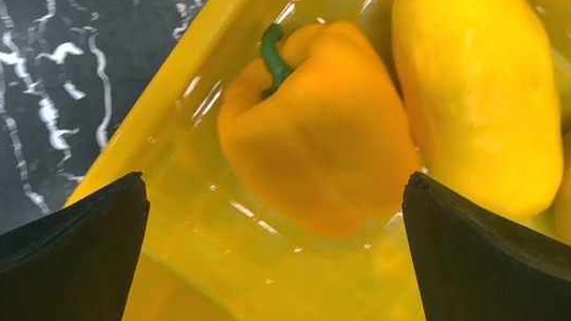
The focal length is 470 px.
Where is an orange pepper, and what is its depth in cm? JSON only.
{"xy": [319, 140], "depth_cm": 16.4}
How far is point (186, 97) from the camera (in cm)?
20.2
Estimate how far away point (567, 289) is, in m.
0.06
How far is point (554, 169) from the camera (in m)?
0.19
